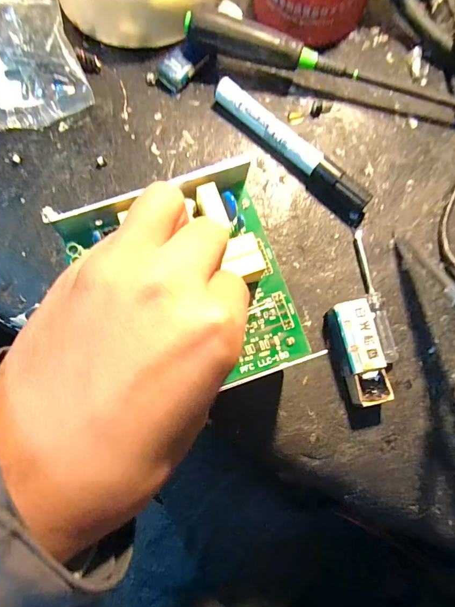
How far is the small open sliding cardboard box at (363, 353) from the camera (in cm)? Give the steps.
Opposite edges: (351, 300), (374, 406)
Actual size across the line of sight ≈ 7.2 cm
Size in pixels = √((374 − 351)² + (406 − 300)²) = 108 px
Focal length ≈ 370 px
Depth = focal length × actual size ÷ size in pixels = 370 × 7.2 ÷ 108 = 24.7 cm
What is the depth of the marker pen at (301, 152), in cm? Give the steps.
Opposite edges: (217, 85), (365, 206)
Actual size across the line of sight ≈ 14.0 cm
Size in pixels = √((365 − 217)² + (206 − 85)²) = 191 px
Depth = focal length × actual size ÷ size in pixels = 370 × 14.0 ÷ 191 = 27.1 cm
